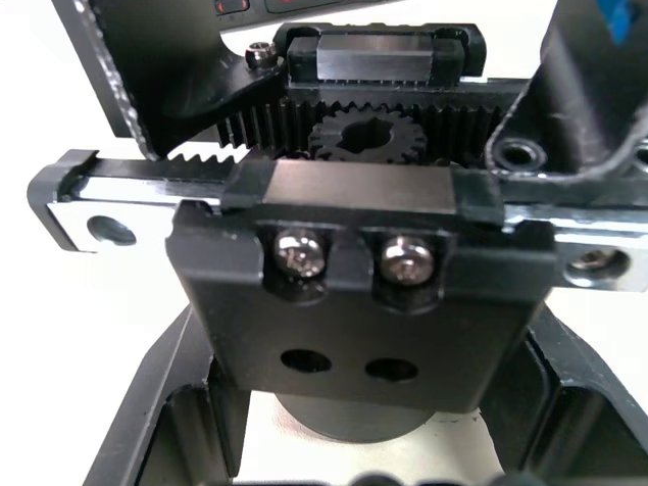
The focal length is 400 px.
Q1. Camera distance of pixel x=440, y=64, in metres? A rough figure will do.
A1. 0.06 metres

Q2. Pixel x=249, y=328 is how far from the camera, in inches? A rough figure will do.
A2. 2 inches

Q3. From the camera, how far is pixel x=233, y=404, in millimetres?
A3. 68 millimetres

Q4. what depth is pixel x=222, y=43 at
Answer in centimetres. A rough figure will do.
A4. 6 centimetres

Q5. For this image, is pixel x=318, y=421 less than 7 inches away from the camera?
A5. yes

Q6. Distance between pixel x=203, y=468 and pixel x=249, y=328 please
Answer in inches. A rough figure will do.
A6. 1 inch

